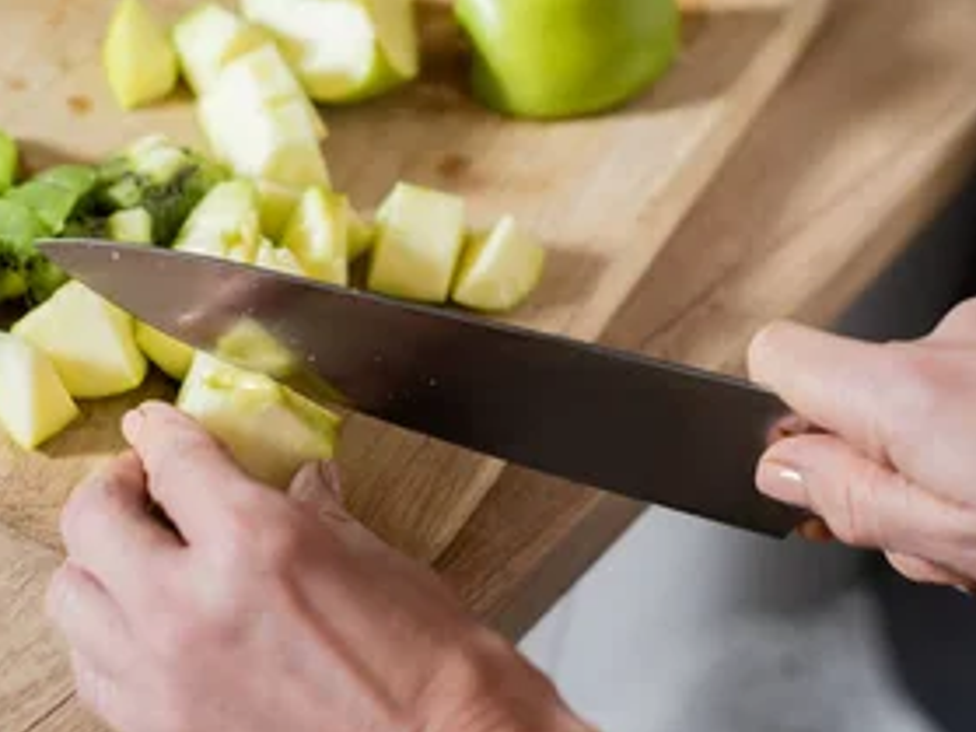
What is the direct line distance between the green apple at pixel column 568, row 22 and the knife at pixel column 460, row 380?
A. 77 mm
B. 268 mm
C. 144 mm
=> C.
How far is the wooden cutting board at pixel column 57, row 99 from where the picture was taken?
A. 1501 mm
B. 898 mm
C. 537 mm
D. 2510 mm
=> B.
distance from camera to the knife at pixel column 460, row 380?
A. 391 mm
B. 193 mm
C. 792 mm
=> C.
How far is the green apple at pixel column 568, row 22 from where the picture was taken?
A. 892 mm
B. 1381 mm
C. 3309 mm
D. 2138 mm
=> A.
